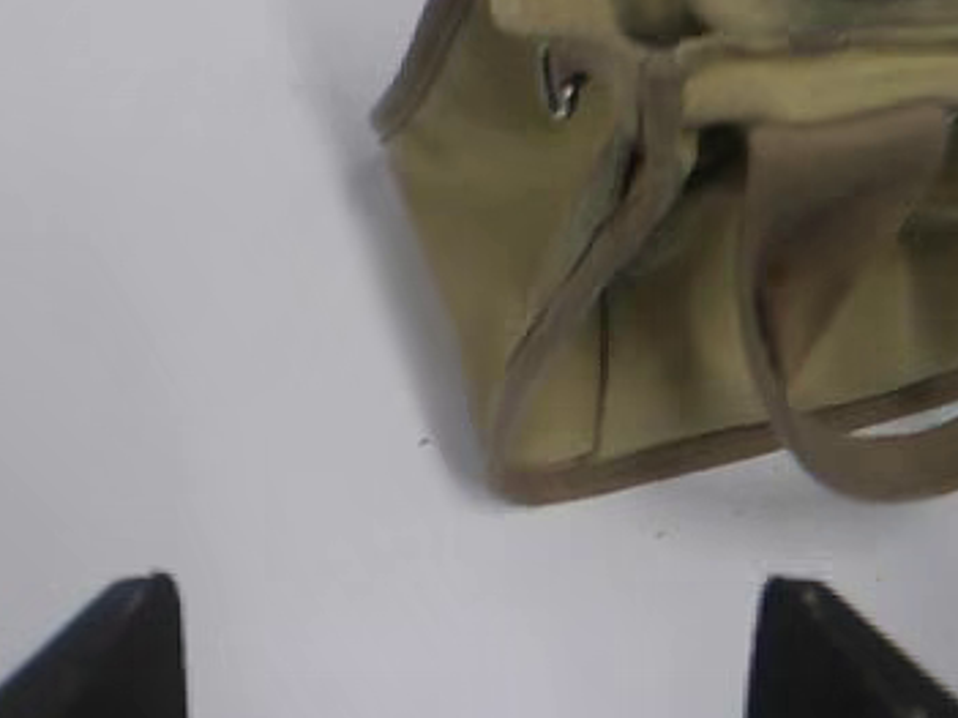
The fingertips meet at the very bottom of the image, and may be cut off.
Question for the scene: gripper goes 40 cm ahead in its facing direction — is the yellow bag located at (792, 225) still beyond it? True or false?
false
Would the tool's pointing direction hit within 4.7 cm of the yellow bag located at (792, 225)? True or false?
false
